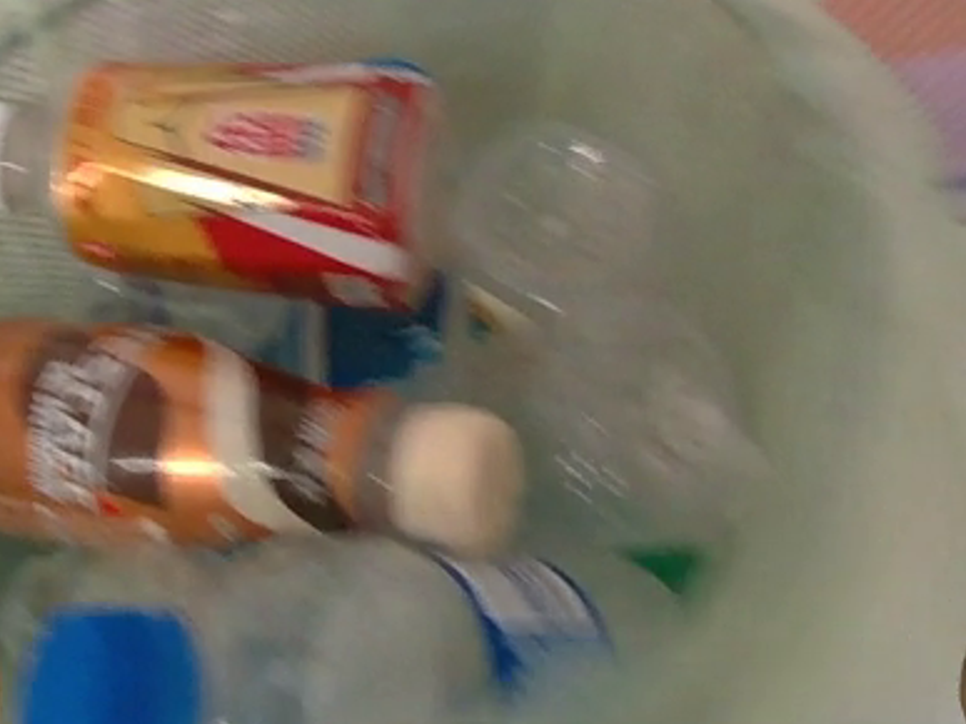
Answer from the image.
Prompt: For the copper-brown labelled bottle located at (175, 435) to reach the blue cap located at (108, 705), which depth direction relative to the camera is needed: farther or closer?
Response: Closer

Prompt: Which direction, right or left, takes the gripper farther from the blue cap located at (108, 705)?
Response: Right

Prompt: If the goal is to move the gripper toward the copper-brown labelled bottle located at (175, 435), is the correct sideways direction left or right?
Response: Left

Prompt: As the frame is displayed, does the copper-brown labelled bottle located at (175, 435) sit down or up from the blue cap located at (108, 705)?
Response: Up

